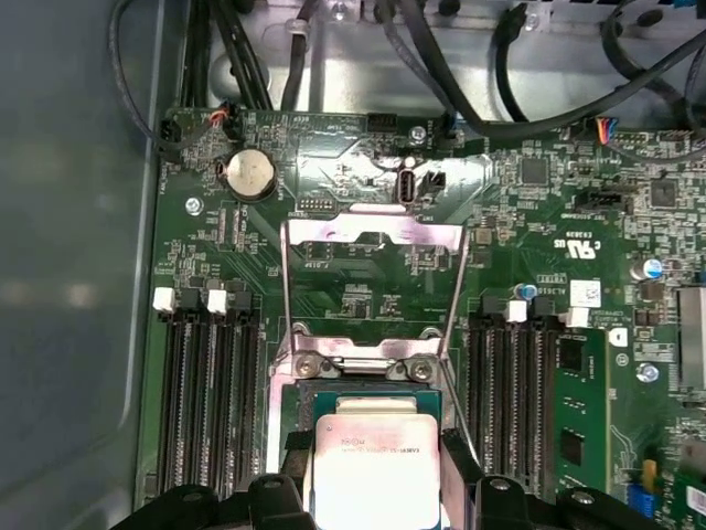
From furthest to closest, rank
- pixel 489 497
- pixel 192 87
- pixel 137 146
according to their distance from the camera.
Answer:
1. pixel 192 87
2. pixel 137 146
3. pixel 489 497

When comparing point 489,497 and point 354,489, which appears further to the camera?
point 354,489

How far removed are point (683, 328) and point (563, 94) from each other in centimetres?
11.8

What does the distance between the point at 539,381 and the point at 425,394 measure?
5.5 cm

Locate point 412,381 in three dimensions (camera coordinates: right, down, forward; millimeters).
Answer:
(24, 44, 171)

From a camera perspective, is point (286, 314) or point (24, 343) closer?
point (24, 343)

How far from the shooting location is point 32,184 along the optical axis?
0.116 m

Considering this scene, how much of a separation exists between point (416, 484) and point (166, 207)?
0.480 feet

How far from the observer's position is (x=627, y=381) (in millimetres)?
183

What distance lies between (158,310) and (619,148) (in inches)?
8.15

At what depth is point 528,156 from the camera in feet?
0.630

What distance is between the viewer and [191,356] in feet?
0.581

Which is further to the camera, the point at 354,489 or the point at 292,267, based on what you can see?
the point at 292,267

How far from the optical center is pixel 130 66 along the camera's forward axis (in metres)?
0.165

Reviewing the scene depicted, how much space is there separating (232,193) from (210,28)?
0.089 meters

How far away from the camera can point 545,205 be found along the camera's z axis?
190 mm

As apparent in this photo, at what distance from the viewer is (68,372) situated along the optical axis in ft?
0.443

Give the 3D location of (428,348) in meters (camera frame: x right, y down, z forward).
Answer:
(0.032, 0.033, 0.181)

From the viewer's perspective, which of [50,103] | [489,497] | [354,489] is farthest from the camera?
[354,489]

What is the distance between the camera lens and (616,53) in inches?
7.21

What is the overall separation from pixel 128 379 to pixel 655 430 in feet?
0.714

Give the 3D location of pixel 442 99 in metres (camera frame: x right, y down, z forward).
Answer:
(0.033, -0.061, 0.156)

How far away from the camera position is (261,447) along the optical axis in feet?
0.577
